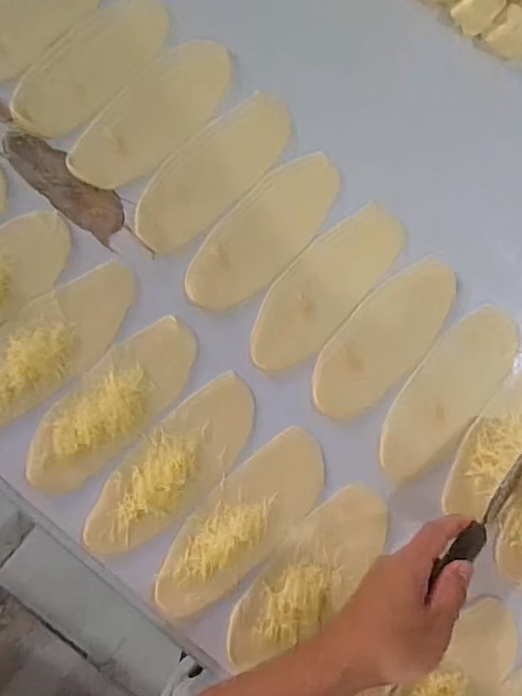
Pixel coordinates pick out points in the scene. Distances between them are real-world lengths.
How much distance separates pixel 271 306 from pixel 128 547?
9.70 inches

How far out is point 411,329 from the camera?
0.53 meters

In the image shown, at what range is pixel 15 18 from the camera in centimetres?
51.0

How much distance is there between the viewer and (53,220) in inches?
20.05

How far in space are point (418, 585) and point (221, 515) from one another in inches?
6.92

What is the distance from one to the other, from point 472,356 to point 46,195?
0.43 metres

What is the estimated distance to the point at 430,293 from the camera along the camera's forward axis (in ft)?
1.76

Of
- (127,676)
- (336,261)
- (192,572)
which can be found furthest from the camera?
(127,676)

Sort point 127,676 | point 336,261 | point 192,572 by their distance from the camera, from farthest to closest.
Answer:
point 127,676 > point 336,261 > point 192,572

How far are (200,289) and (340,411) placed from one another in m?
0.17

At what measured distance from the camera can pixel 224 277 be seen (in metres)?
0.51

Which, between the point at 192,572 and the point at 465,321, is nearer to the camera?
the point at 192,572

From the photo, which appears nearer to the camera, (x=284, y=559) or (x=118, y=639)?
(x=284, y=559)

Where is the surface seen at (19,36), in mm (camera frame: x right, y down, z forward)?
(-224, -288, 511)

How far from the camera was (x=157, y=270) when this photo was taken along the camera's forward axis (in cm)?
51.0

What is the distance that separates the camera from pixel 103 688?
116.9 centimetres

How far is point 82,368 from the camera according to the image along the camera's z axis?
48.8 centimetres

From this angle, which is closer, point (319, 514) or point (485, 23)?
point (319, 514)

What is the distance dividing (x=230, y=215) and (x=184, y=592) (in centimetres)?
33.7

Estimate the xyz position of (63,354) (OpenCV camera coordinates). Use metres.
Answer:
(-0.175, 0.006, 0.489)

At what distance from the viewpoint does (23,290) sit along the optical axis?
495 mm

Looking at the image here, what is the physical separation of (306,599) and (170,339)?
0.841ft

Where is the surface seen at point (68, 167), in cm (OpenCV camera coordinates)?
(-17.9, -16.8, 51.3)
